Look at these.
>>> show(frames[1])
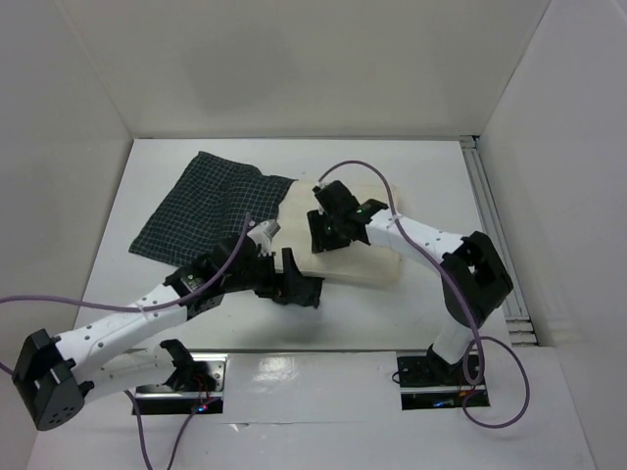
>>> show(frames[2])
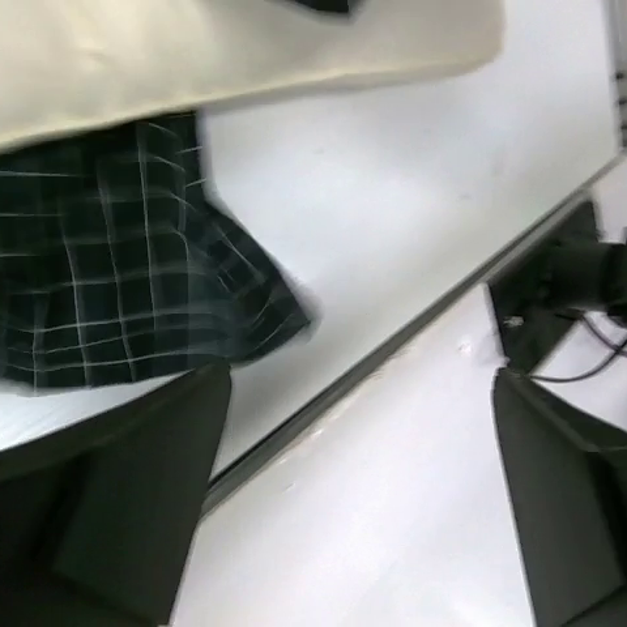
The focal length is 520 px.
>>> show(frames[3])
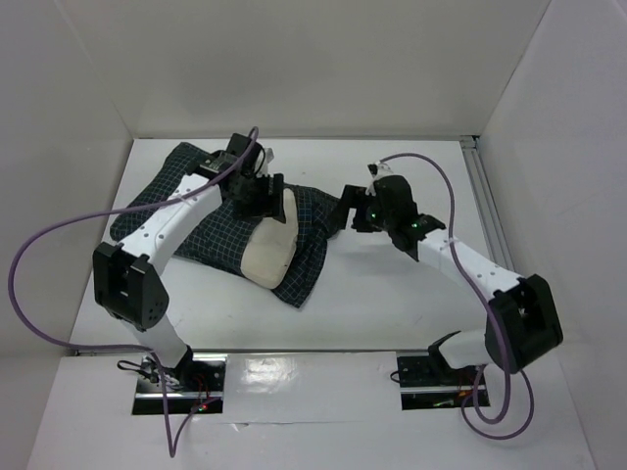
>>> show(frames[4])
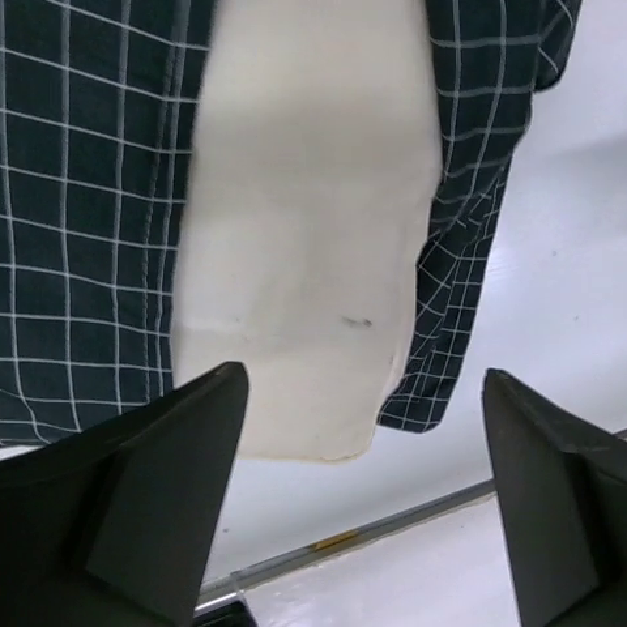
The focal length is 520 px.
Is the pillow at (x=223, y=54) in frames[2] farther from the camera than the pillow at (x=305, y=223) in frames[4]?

yes

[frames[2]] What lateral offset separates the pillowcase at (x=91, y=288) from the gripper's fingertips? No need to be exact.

left 0.12 m

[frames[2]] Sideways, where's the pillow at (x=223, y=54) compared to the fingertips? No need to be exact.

left 0.07 m

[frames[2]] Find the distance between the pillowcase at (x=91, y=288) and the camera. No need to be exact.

about 0.22 m

